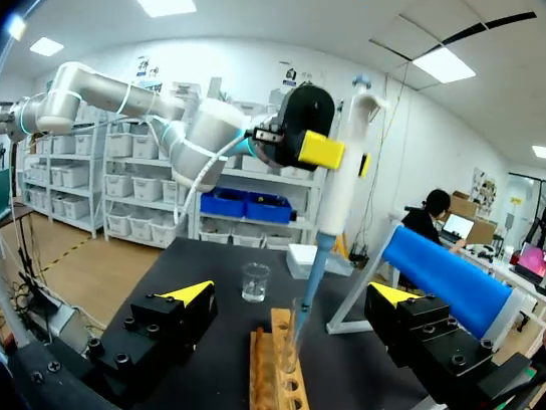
nearest to cam (the spot at (225, 293)|the test tube at (288, 343)) ... the test tube at (288, 343)
straight-line distance the test tube at (288, 343) to the spot at (240, 53) ... 2.79 m
the spot at (424, 289) / the spot at (470, 195) distance ... 4.32 m
distance from camera to the spot at (293, 83) ... 2.22 m
the spot at (293, 83) distance from the spot at (148, 211) ... 2.25 m
measured distance the spot at (225, 293) to the spot at (171, 219) ... 1.89 m
the spot at (148, 211) distance from viewpoint ... 2.16 m
